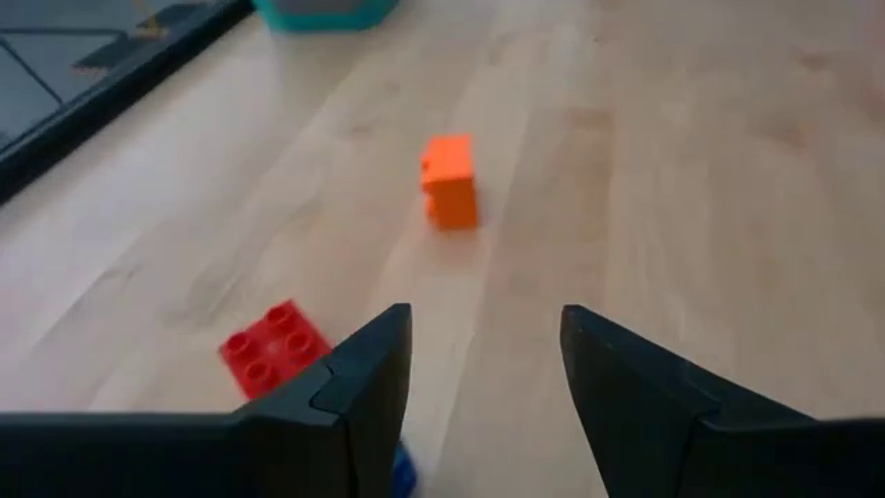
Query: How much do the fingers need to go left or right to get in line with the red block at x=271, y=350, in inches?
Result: Left by 2.8 in.
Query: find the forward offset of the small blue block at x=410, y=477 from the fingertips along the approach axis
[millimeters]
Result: Roughly 8 mm.
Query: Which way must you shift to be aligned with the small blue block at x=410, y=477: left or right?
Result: Left.
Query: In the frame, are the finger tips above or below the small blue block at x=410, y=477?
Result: Above.
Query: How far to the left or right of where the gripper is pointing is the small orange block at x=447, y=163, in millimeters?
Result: Left by 10 mm.
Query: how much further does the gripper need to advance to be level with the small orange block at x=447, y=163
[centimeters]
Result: Roughly 10.5 cm.
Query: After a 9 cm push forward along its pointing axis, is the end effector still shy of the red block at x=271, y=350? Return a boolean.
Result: False
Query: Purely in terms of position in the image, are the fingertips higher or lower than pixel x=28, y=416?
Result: Higher.
